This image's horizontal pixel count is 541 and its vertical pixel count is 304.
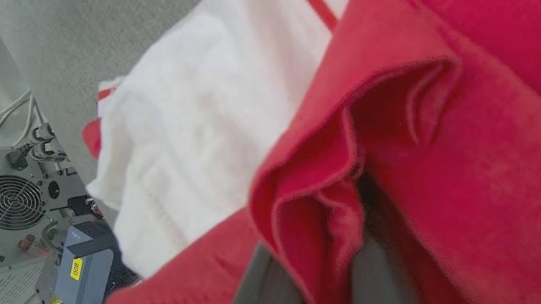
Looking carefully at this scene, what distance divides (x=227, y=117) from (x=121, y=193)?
0.062 metres

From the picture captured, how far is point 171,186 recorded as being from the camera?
134mm

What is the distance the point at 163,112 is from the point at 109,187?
1.78 inches

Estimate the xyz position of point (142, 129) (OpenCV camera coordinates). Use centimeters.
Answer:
(-4.8, -0.9, 14.1)

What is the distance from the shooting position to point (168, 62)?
133 mm

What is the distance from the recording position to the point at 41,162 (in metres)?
0.740

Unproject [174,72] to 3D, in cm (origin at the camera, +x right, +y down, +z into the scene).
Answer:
(-3.4, -2.9, 13.1)

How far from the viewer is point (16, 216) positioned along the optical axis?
0.689m

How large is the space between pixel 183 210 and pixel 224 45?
0.060 meters

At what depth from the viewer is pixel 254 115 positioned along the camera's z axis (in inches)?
4.62

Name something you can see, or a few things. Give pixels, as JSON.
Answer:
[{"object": "garment", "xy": [511, 131]}]

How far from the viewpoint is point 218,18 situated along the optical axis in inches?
4.80

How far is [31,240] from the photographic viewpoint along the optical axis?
686mm

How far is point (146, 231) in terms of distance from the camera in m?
0.139
